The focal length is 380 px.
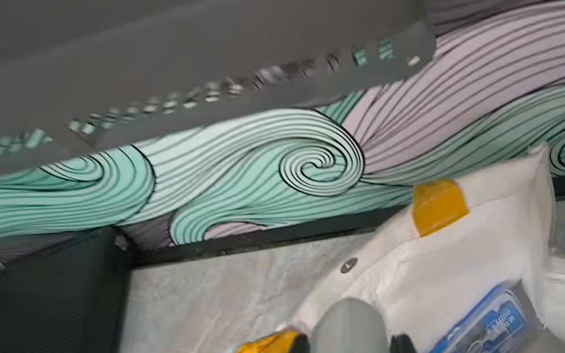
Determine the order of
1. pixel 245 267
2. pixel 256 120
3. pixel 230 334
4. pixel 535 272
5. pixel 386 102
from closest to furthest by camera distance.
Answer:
1. pixel 535 272
2. pixel 386 102
3. pixel 256 120
4. pixel 230 334
5. pixel 245 267

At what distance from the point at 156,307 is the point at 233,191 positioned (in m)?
0.181

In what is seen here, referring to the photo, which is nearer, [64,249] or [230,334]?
[230,334]

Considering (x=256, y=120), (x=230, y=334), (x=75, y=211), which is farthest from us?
(x=75, y=211)

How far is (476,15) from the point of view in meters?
0.312

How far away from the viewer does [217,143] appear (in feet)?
1.574

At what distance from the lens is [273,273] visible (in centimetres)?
53.1

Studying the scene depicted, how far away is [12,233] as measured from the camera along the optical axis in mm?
656

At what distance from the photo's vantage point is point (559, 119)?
388 millimetres

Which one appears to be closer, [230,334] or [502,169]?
[502,169]

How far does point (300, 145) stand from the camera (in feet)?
1.535

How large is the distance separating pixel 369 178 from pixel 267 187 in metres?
0.138

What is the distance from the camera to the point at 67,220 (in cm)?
61.9

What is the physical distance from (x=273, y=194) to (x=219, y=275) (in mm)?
130

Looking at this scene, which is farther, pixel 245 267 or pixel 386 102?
pixel 245 267

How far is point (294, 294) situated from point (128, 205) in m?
0.264

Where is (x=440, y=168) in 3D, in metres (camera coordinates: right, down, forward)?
(0.203, -0.010, 0.464)

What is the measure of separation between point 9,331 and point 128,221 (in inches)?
6.99

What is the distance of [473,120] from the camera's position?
404 mm

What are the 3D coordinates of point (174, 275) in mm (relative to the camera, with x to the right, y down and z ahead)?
(-148, 128, 593)

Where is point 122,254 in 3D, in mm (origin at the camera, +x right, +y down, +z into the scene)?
(-231, 104, 626)

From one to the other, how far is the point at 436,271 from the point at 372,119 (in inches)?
8.55

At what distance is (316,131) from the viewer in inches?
17.69
